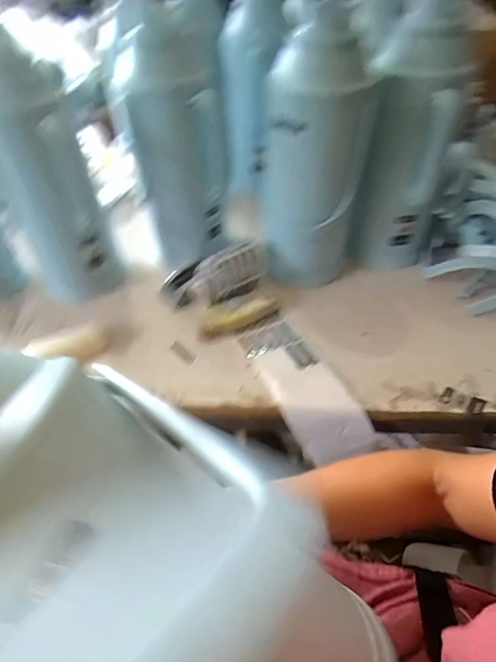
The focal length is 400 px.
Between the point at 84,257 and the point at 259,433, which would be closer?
the point at 259,433

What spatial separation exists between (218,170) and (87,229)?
24.0 centimetres

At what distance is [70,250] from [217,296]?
0.843ft

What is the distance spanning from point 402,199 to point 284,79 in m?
0.270

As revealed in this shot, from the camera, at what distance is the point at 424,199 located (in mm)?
702

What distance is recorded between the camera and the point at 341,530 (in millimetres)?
369

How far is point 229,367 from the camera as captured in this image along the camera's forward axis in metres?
0.618

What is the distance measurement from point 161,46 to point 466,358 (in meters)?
0.646

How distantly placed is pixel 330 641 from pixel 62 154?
66.7 cm

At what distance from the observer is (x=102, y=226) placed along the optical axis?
0.727m

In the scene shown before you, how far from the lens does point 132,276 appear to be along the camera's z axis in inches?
31.88

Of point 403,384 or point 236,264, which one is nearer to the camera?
point 403,384

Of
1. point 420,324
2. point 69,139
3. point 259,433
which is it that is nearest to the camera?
point 259,433

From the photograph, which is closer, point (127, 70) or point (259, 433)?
point (259, 433)

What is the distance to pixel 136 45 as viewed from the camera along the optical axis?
62.6 centimetres

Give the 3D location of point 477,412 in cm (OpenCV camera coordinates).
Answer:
(30.7, 11.1, 53.0)

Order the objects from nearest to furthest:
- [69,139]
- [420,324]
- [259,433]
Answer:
[259,433]
[69,139]
[420,324]

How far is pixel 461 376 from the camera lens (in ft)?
1.918

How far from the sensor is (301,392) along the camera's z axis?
0.566 meters

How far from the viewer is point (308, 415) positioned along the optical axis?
54.9 cm

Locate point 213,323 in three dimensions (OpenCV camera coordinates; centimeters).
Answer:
(-5.5, -0.7, 64.8)

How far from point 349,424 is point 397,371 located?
0.120 m

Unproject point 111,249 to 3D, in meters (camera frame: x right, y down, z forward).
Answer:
(-0.248, -0.142, 0.757)
